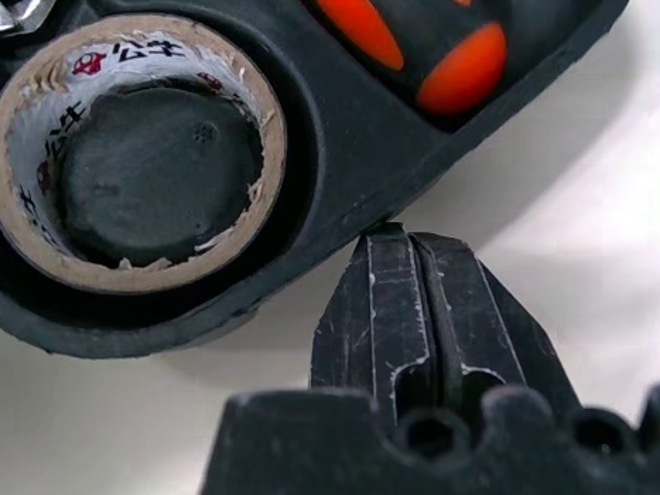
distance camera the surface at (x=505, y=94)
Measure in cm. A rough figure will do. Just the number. 11
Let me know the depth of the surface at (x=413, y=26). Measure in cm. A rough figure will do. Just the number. 11
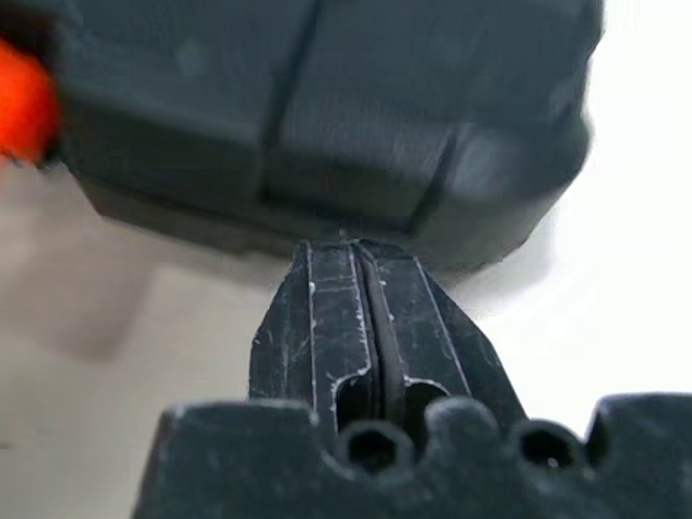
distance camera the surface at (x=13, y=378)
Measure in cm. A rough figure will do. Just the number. 12
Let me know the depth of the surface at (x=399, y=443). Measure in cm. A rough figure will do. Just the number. 6
